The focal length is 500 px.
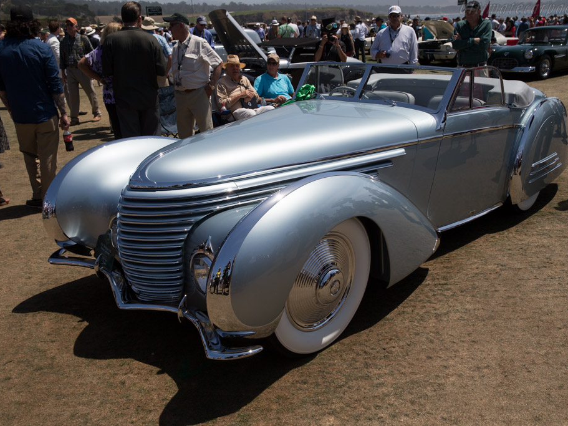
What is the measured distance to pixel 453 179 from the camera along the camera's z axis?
3647mm

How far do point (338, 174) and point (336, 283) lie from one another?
0.60m

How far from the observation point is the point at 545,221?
178 inches

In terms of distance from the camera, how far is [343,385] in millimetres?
2532

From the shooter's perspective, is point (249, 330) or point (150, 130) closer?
point (249, 330)

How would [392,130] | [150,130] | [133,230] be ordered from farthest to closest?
[150,130] > [392,130] > [133,230]

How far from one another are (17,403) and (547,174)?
14.9 feet

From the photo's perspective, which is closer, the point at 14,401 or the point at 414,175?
the point at 14,401

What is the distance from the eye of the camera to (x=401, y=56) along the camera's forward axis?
6921mm

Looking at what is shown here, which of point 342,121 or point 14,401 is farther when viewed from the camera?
point 342,121

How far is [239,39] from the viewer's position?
9196 millimetres

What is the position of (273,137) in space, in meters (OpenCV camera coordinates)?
(-0.06, -0.46, 3.05)

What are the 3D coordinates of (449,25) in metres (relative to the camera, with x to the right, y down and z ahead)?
(6.63, -7.50, 19.73)

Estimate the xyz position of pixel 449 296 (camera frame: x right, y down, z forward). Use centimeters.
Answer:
(112, 57, 334)

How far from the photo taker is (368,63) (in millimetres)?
3943

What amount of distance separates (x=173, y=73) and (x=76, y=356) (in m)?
4.12

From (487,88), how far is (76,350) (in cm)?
368

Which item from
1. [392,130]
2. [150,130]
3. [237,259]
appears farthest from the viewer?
[150,130]

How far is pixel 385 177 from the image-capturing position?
3.20 m

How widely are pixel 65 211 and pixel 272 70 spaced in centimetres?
375

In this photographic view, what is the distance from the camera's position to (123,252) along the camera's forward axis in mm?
2815

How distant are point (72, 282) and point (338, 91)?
8.56ft

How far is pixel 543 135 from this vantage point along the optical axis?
4.43 metres
